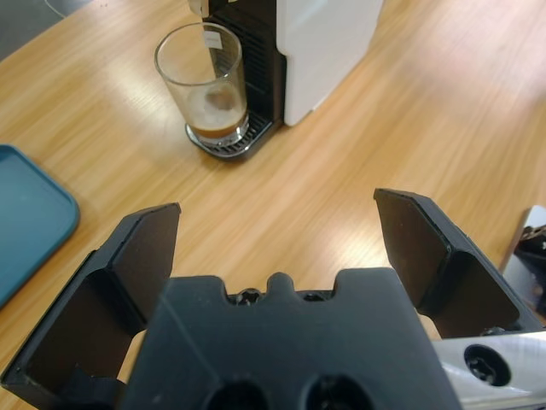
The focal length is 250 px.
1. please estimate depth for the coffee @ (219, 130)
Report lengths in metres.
0.248 m
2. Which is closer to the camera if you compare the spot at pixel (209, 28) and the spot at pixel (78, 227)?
The spot at pixel (209, 28)
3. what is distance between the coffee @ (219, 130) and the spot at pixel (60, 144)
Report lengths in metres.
0.208 m
